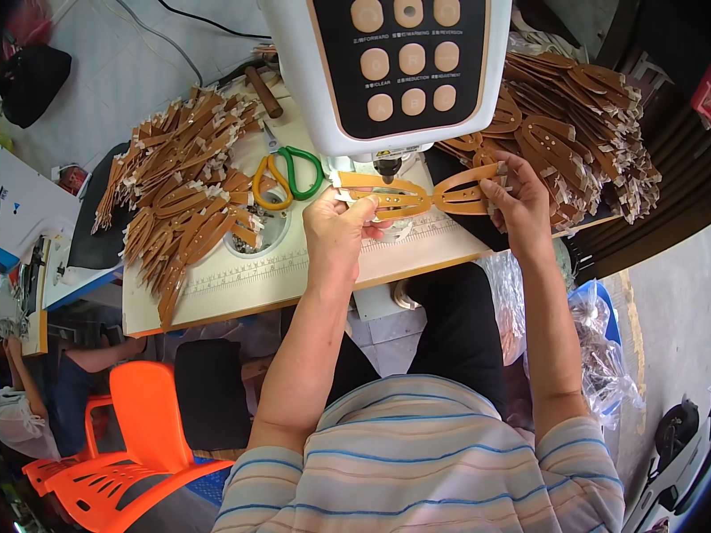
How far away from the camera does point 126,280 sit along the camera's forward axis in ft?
1.209

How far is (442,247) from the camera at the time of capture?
0.324 m

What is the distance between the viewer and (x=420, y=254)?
323mm

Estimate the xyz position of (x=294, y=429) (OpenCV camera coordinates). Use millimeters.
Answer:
(-69, 188, 271)

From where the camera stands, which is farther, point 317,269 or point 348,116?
point 317,269

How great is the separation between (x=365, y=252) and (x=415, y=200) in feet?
0.280

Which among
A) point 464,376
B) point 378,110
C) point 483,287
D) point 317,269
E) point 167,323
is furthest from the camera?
point 483,287

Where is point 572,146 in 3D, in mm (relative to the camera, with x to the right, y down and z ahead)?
(253, -139, 220)

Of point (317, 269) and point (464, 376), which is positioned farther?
point (464, 376)

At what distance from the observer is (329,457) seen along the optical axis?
206 mm

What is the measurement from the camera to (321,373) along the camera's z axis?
281mm

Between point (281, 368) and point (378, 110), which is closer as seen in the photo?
point (378, 110)

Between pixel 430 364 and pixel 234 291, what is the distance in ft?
1.238

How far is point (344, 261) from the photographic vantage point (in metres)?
0.254

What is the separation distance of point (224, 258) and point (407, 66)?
13.46 inches

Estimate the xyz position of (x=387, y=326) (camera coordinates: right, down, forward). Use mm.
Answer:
(124, 230, 1030)

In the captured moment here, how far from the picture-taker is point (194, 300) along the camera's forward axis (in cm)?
34.2

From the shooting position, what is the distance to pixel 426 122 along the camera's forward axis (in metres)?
0.116

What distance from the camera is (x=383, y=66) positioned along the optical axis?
3.35 inches

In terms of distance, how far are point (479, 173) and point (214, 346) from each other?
638mm

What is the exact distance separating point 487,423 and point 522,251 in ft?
0.632

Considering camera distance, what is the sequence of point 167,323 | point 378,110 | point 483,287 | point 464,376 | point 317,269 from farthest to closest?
point 483,287
point 464,376
point 167,323
point 317,269
point 378,110

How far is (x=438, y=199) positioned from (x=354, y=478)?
291 mm
